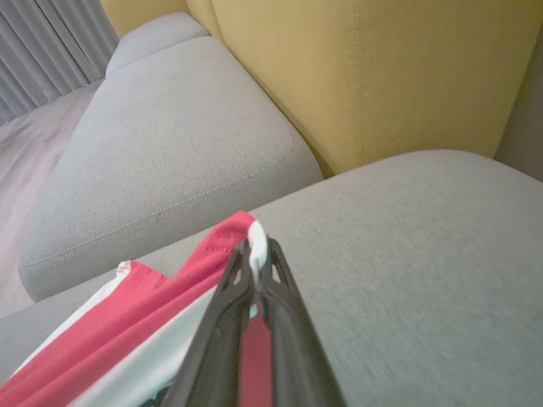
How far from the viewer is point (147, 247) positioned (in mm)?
430

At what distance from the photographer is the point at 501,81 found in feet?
1.395

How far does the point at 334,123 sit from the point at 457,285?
320 mm

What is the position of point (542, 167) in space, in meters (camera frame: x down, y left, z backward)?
(-0.060, -0.457, -0.486)

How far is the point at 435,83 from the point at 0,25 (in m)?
3.693

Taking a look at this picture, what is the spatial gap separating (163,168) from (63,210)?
192 millimetres

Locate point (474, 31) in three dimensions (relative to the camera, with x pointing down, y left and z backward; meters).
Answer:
(-0.211, -0.248, -0.361)

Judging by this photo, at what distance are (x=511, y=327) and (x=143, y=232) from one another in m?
0.438

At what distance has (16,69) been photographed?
262.6 centimetres

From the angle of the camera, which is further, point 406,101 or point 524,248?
point 406,101

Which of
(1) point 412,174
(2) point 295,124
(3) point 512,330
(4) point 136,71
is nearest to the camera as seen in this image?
(3) point 512,330

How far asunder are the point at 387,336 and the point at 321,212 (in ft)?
0.470

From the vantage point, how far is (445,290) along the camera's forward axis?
0.205 m

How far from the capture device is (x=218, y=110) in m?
0.578

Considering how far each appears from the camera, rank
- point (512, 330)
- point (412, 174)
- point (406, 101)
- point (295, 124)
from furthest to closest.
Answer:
1. point (295, 124)
2. point (406, 101)
3. point (412, 174)
4. point (512, 330)

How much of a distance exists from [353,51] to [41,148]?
2286 mm

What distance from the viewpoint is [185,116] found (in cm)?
58.4

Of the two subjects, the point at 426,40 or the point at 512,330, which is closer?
the point at 512,330

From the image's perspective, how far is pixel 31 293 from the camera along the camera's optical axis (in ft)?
1.421

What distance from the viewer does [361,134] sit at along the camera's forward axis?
43.6 cm

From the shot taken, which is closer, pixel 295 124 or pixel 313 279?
pixel 313 279

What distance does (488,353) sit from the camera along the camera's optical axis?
0.170 meters

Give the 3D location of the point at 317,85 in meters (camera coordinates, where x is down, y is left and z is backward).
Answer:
(-0.184, -0.070, -0.456)
